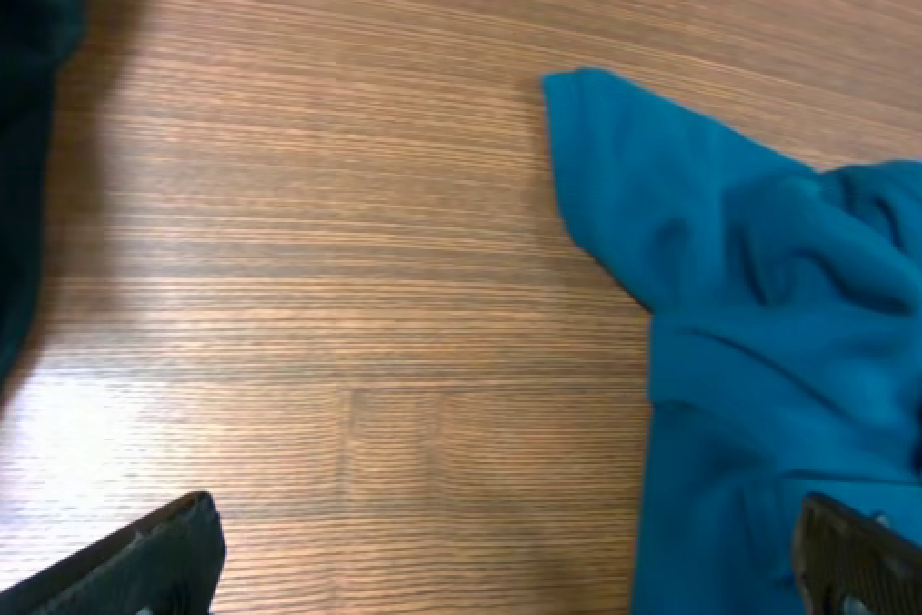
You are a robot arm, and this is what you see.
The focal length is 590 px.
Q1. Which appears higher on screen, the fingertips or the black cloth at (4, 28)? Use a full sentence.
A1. The black cloth at (4, 28) is higher in the 2D image.

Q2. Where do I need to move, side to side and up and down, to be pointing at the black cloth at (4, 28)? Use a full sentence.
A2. The planar move that aligns the end effector with the black cloth is 176 millimetres left and 72 millimetres up.

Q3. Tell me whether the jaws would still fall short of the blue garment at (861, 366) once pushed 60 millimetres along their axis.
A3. Yes.

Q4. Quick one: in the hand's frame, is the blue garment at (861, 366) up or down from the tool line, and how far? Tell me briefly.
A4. You'd move 53 millimetres down.

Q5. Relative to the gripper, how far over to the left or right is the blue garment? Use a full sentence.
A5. The left/right displacement of the blue garment relative to the tool tip is 144 millimetres right.

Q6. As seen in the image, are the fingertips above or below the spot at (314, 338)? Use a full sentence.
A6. The fingertips appear below the spot at (314, 338) in the image.

